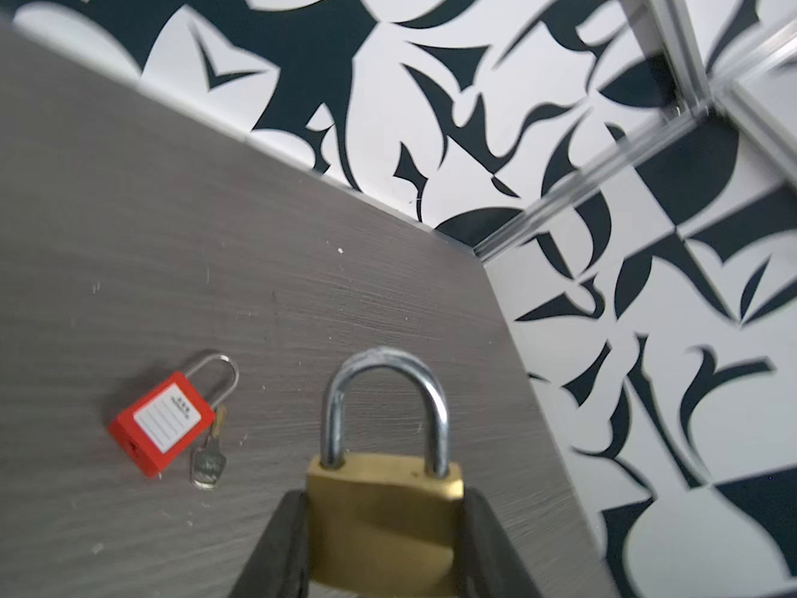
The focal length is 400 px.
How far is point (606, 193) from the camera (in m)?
0.72
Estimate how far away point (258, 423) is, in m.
0.31
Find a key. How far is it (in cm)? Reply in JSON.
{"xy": [206, 456], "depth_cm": 26.8}
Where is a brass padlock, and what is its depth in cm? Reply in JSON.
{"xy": [382, 501], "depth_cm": 8.6}
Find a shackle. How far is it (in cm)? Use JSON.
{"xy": [394, 358], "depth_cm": 8.8}
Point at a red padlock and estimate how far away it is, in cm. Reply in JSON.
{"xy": [170, 416], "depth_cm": 24.7}
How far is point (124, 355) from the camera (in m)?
0.27
